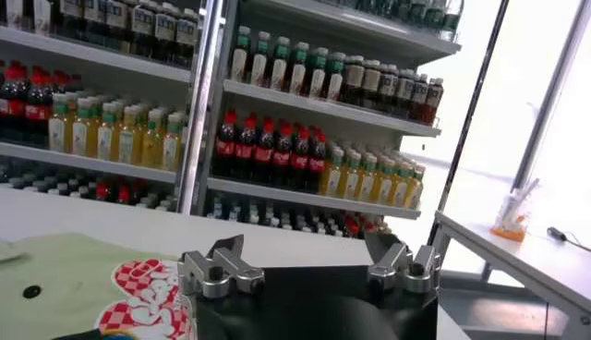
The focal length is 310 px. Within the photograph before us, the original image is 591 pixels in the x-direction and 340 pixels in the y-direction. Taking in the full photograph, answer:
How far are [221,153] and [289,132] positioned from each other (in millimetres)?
267

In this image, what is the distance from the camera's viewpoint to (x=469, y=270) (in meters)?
2.252

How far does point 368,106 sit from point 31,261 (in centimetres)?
111.3

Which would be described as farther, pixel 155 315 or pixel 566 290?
pixel 566 290

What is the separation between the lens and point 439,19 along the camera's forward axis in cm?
122.0

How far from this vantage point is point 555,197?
2191mm

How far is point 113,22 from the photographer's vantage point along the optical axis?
1.007 m

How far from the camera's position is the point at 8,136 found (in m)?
1.005

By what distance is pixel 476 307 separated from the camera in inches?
79.56

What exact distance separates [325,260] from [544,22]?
2.200m

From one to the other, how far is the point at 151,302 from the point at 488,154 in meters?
2.204

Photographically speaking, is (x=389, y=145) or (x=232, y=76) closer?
(x=232, y=76)

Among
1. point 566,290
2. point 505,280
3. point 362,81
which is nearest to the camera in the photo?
point 566,290

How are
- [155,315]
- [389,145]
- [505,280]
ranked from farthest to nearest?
[505,280], [389,145], [155,315]

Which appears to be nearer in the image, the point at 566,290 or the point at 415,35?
the point at 566,290

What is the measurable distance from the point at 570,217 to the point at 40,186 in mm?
3153

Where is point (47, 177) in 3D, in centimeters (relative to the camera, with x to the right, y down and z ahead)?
(-98.3, 1.6, 118.5)

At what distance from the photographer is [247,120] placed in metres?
1.164

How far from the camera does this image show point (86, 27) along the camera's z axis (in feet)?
3.295

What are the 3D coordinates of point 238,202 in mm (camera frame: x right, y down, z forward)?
(-268, 129, 1362)

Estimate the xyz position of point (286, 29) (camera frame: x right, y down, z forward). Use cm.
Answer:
(-5.5, -64.6, 136.5)

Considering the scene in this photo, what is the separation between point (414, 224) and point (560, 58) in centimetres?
137.9

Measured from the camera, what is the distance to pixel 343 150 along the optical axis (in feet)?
4.151
